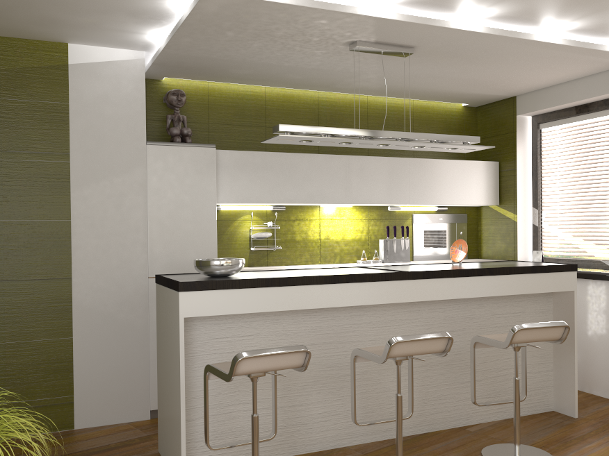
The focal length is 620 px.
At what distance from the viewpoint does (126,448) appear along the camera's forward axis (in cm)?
397

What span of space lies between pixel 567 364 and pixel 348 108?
115 inches

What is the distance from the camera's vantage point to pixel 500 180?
6156 millimetres

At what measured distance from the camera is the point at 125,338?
4514mm

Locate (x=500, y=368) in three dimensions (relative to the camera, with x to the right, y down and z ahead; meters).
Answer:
(1.43, 1.03, 4.50)

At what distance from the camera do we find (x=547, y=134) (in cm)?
586

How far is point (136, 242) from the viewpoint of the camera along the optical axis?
4.55 m

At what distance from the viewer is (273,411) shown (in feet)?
10.9

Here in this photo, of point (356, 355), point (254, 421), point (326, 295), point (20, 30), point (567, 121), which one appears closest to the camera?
point (254, 421)

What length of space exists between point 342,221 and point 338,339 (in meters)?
2.00

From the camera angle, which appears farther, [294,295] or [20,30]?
[20,30]

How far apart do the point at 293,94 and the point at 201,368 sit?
2.90 meters

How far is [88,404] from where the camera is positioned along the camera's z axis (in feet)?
14.4

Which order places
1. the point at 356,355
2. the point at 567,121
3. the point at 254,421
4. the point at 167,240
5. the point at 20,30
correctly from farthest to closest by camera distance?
1. the point at 567,121
2. the point at 167,240
3. the point at 20,30
4. the point at 356,355
5. the point at 254,421

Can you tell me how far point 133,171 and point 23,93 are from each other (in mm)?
900

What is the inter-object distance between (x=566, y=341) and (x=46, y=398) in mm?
3792

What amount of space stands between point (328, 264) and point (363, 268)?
4.43 ft

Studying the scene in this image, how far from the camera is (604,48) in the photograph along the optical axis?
445 centimetres

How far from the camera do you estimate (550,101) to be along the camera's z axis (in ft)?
18.3

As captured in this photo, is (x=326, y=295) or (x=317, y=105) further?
(x=317, y=105)

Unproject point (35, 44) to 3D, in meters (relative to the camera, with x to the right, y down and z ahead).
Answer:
(-1.87, -1.28, 4.28)

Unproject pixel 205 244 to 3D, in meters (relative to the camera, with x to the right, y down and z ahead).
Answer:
(-0.77, 0.13, 4.77)
